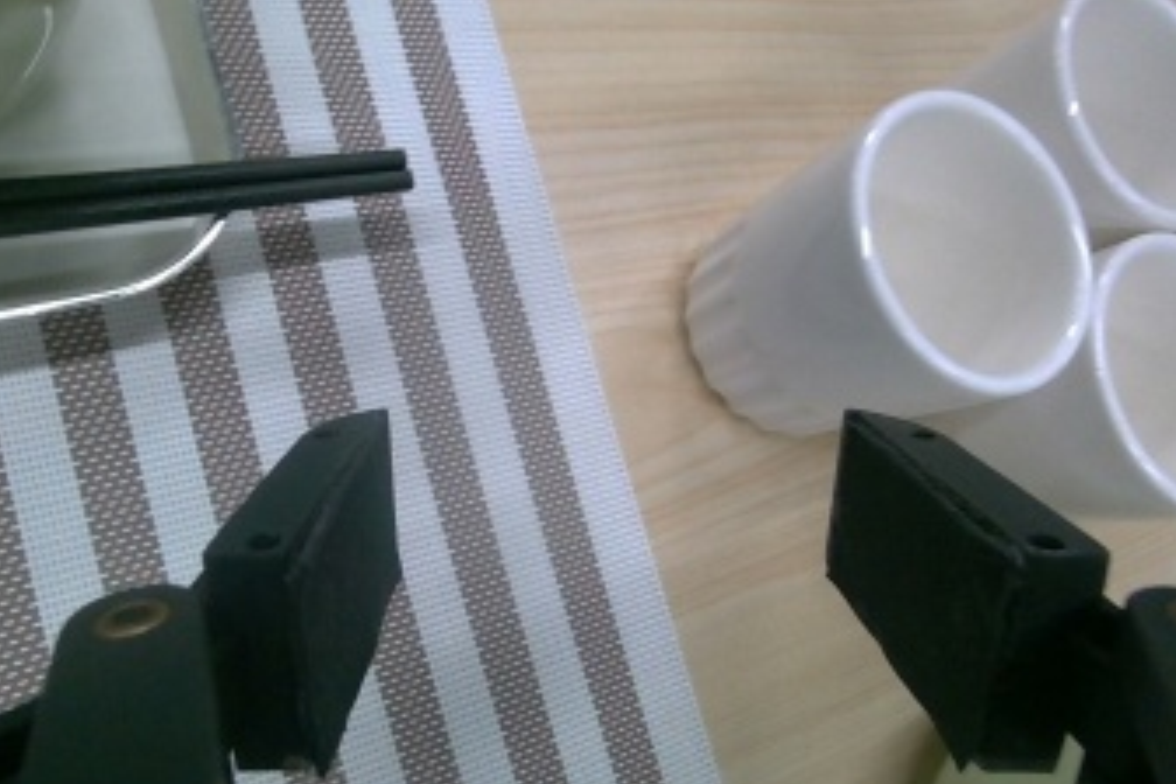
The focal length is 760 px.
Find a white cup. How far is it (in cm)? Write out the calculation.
Location: (862, 320)
Edges: (806, 172), (978, 402)
Size in the image = √((978 - 806)² + (402 - 172)²) = 287 px
Actual size ≈ 5.7 cm
Depth = focal length · actual size / size in the image = 760 · 5.7 / 287 = 15.1 cm
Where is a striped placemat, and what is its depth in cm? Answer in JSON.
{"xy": [36, 453], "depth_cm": 14.8}
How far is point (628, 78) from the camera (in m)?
0.21
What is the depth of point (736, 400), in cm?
19.5
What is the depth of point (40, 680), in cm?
14.2
